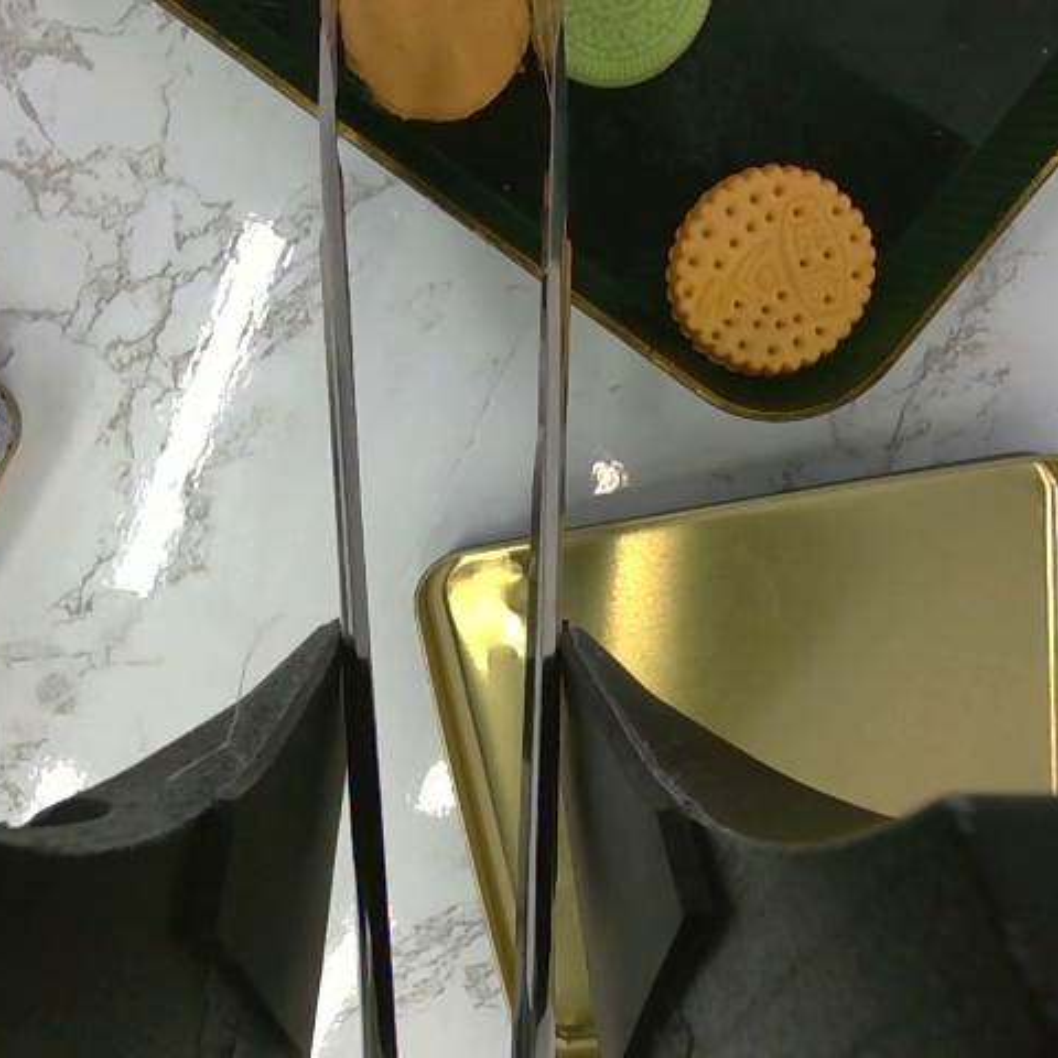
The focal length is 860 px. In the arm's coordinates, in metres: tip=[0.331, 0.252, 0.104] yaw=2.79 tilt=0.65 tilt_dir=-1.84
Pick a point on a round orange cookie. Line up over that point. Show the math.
Round orange cookie: pixel (770, 274)
Spot straight below the gripper: (473, 535)
Error right in the picture ≈ 0.071 m
Error up in the picture ≈ 0.068 m
Picture right, in the arm's axes = (cos(yaw), sin(yaw)) = (cos(2.79), sin(2.79)) = (-0.939, 0.344)
Picture up, in the arm's axes = (-sin(yaw), cos(yaw)) = (-0.344, -0.939)
Move = error right × picture right + error up × picture up = 0.071 × (-0.939, 0.344) + 0.068 × (-0.344, -0.939) = (-0.090, -0.039) m
Target = tip + move = (0.331, 0.252) + (-0.090, -0.039) = (0.241, 0.213) m
Distance to move = √((-0.090)² + (-0.039)²) = 0.098 m
Already lined up (within 0.02 m)? 0.098 ≥ 0.02, so no
